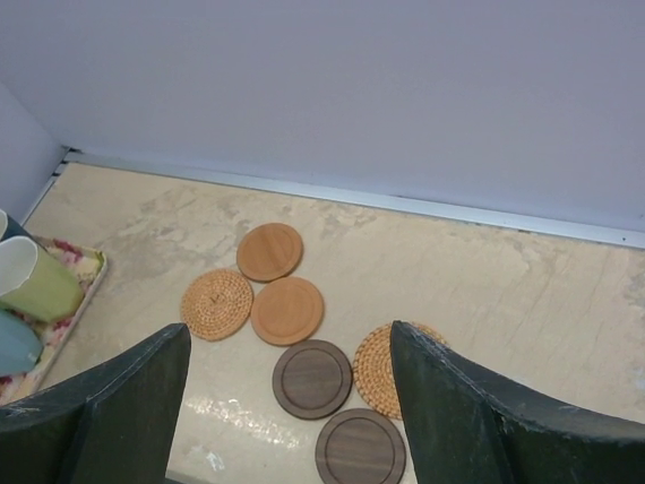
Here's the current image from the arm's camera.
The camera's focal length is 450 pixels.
Which way should the woven coaster near (218, 299) slide to get closer to the centre of the photo, right or left?
Right.
Swinging the camera right or left: which one points it more at the woven coaster near (218, 299)?
Left.
